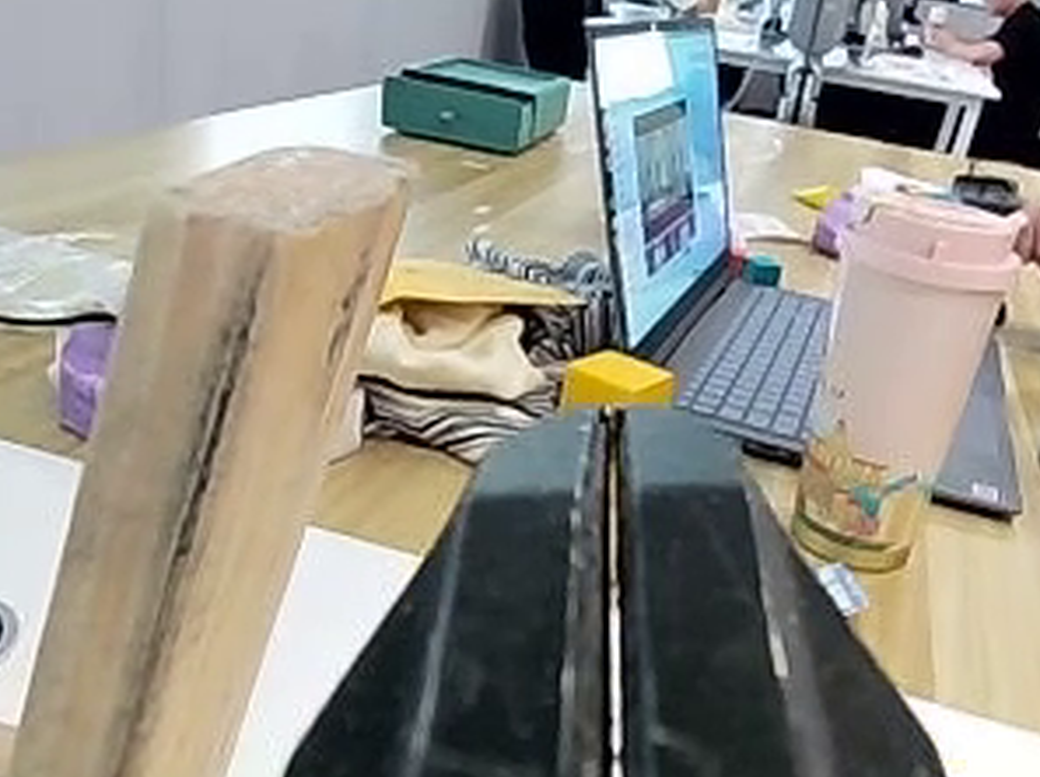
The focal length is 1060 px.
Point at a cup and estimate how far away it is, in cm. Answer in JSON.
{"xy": [929, 271], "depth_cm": 49.0}
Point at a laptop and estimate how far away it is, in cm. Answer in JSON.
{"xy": [740, 348], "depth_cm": 76.4}
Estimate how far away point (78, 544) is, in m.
0.12
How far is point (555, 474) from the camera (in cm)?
8.2
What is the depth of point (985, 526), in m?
0.59
